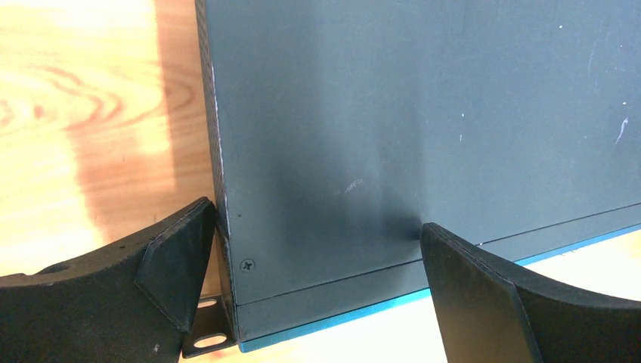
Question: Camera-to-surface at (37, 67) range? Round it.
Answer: 5 inches

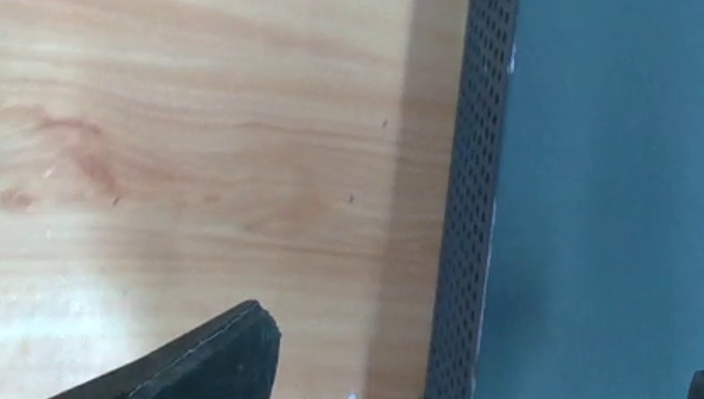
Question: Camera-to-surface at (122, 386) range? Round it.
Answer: 4 inches

